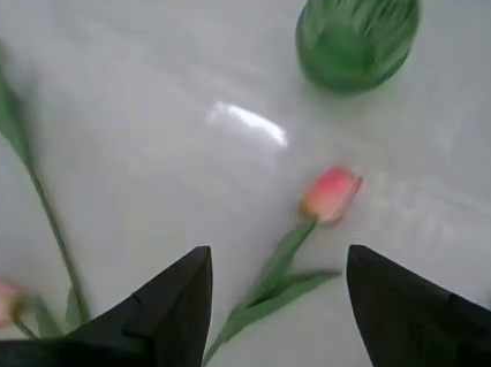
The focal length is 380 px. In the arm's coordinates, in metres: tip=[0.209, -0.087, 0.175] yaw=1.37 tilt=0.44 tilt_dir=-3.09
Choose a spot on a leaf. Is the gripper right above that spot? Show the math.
Leaf: at (278, 262)
Where the gripper would land: (285, 239)
Offset right in the picture ≈ -0.005 m
Offset up in the picture ≈ -0.017 m
Picture right, in the arm's axes = (cos(yaw), sin(yaw)) = (cos(1.37), sin(1.37)) = (0.199, 0.980)
Picture up, in the arm's axes = (-sin(yaw), cos(yaw)) = (-0.980, 0.199)
Move = offset right * picture right + offset up * picture up = -0.005 * (0.199, 0.980) + (-0.017) * (-0.980, 0.199) = (0.016, -0.008) m
New position = tip + move = (0.209, -0.087) + (0.016, -0.008) = (0.225, -0.095) m
Length of the move = sqrt(0.016^2 + (-0.008)^2) = 0.018 m
Lined up (within 0.02 m)? 0.018 < 0.02, so yes
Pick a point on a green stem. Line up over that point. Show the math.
Green stem: at (35, 176)
Where the gripper would land: (285, 239)
Offset right in the picture ≈ -0.208 m
Offset up in the picture ≈ 0.050 m
Picture right, in the arm's axes = (cos(yaw), sin(yaw)) = (cos(1.37), sin(1.37)) = (0.199, 0.980)
Picture up, in the arm's axes = (-sin(yaw), cos(yaw)) = (-0.980, 0.199)
Move = offset right * picture right + offset up * picture up = -0.208 * (0.199, 0.980) + 0.050 * (-0.980, 0.199) = (-0.090, -0.194) m
New position = tip + move = (0.209, -0.087) + (-0.090, -0.194) = (0.119, -0.281) m
Length of the move = sqrt((-0.090)^2 + (-0.194)^2) = 0.214 m
Lined up before moving (within 0.02 m)? 0.214 >= 0.02, so no
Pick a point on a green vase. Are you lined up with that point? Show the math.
Green vase: at (357, 24)
Where the gripper would land: (285, 239)
Offset right in the picture ≈ 0.039 m
Offset up in the picture ≈ 0.118 m
Picture right, in the arm's axes = (cos(yaw), sin(yaw)) = (cos(1.37), sin(1.37)) = (0.199, 0.980)
Picture up, in the arm's axes = (-sin(yaw), cos(yaw)) = (-0.980, 0.199)
Move = offset right * picture right + offset up * picture up = 0.039 * (0.199, 0.980) + 0.118 * (-0.980, 0.199) = (-0.108, 0.062) m
New position = tip + move = (0.209, -0.087) + (-0.108, 0.062) = (0.101, -0.025) m
Length of the move = sqrt((-0.108)^2 + 0.062^2) = 0.125 m
Lined up (within 0.02 m)? 0.125 >= 0.02, so no
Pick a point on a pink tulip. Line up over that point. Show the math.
Pink tulip: at (326, 199)
Where the gripper would land: (285, 239)
Offset right in the picture ≈ 0.029 m
Offset up in the picture ≈ 0.029 m
Picture right, in the arm's axes = (cos(yaw), sin(yaw)) = (cos(1.37), sin(1.37)) = (0.199, 0.980)
Picture up, in the arm's axes = (-sin(yaw), cos(yaw)) = (-0.980, 0.199)
Move = offset right * picture right + offset up * picture up = 0.029 * (0.199, 0.980) + 0.029 * (-0.980, 0.199) = (-0.023, 0.034) m
New position = tip + move = (0.209, -0.087) + (-0.023, 0.034) = (0.186, -0.053) m
Length of the move = sqrt((-0.023)^2 + 0.034^2) = 0.041 m
Lined up before moving (within 0.02 m)? 0.041 >= 0.02, so no
